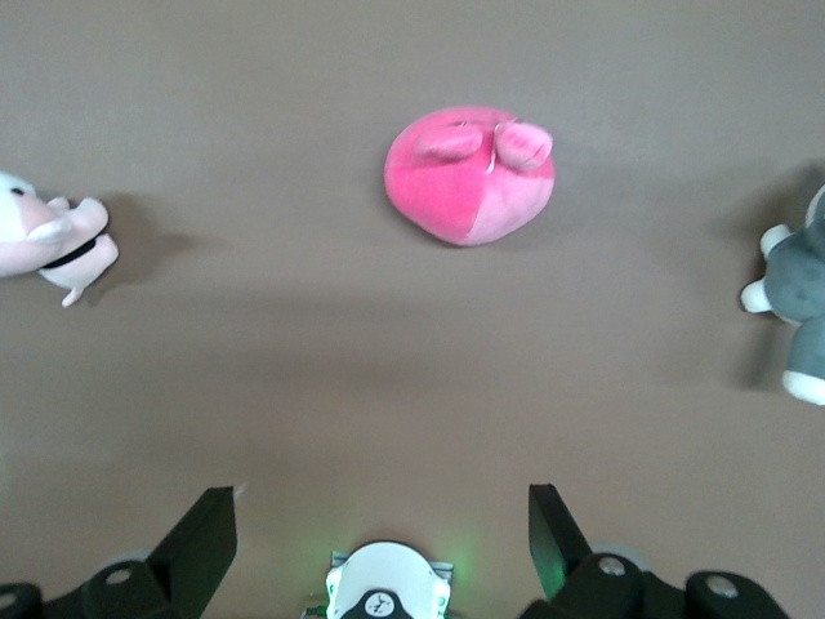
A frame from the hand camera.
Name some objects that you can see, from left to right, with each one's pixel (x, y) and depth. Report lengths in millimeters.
- white plush toy: [68, 246]; 612 mm
- pink plush toy: [464, 176]; 497 mm

